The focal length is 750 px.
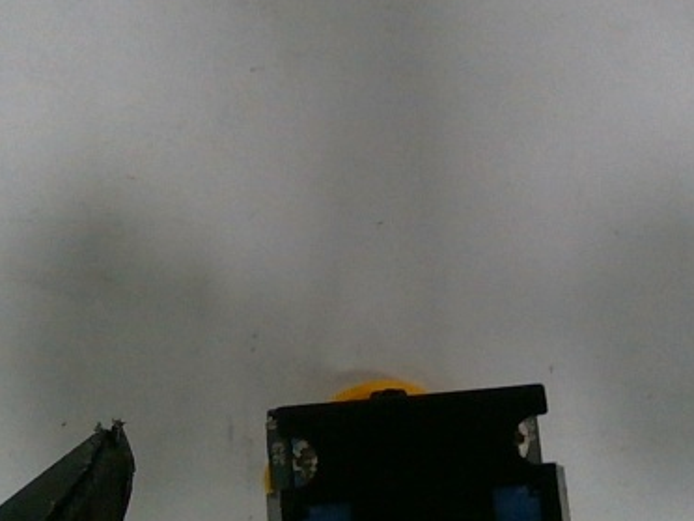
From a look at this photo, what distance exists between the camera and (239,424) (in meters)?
0.16

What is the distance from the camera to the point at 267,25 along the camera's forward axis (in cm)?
18.1

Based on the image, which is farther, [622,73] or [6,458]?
[622,73]

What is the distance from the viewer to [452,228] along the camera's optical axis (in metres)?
0.17

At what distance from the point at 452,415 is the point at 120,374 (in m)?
0.10

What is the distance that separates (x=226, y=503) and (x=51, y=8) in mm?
123

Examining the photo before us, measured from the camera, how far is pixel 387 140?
0.17 m

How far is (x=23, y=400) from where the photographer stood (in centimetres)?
16.0

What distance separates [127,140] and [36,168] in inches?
0.85

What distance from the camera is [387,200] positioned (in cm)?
17.2

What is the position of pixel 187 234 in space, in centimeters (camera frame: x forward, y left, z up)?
(16.9, 3.6, 0.6)

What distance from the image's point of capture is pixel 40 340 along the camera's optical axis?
0.16 m

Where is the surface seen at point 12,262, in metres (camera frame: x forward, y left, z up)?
(0.167, 0.075, 0.000)

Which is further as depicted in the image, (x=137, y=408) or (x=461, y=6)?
(x=461, y=6)

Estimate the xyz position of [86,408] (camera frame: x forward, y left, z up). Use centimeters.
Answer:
(16.0, 5.6, -3.2)

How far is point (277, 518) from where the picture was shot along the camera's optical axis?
8.7 cm

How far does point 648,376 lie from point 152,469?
11.1 centimetres

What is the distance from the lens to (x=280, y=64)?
0.585ft

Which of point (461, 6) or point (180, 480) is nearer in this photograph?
point (180, 480)

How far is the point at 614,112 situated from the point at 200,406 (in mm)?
119

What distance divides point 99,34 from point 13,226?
0.164ft
